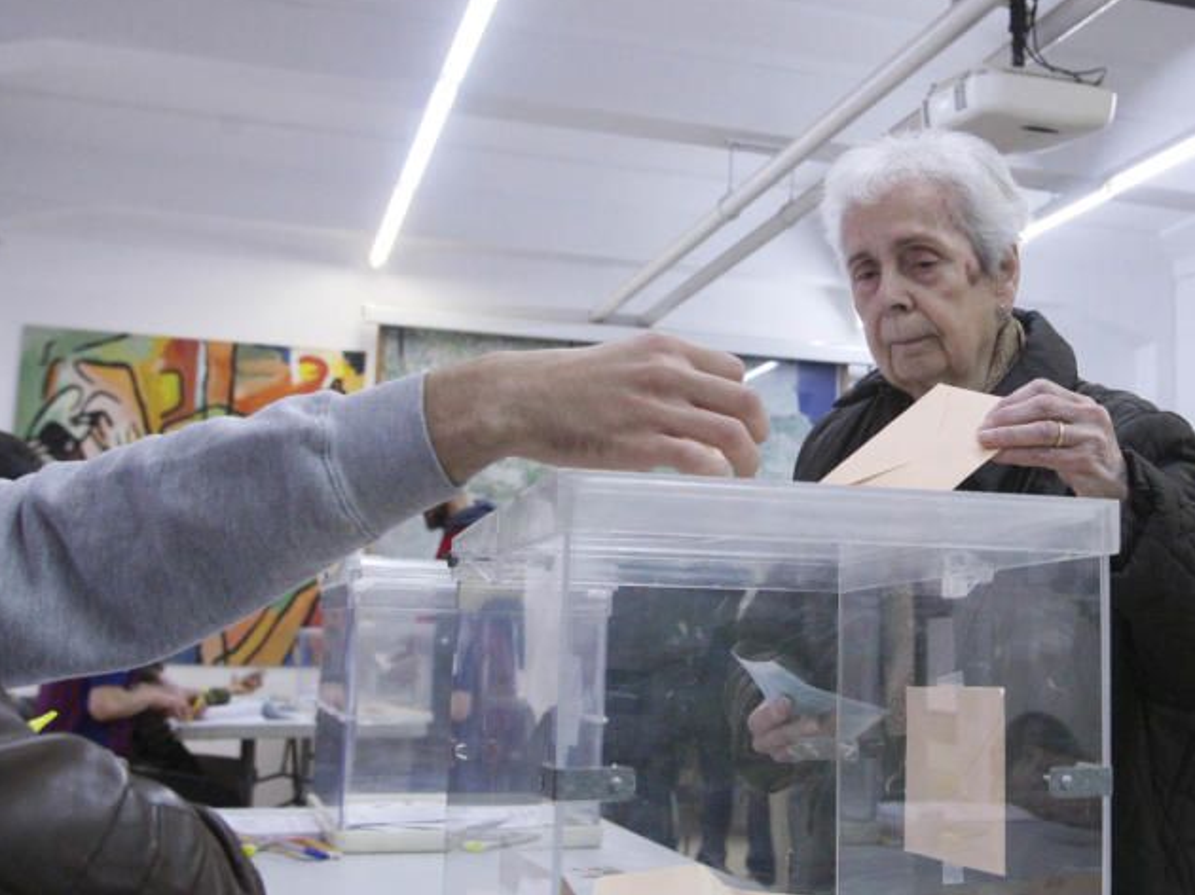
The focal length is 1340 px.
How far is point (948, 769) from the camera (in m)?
0.814
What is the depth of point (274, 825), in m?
1.873
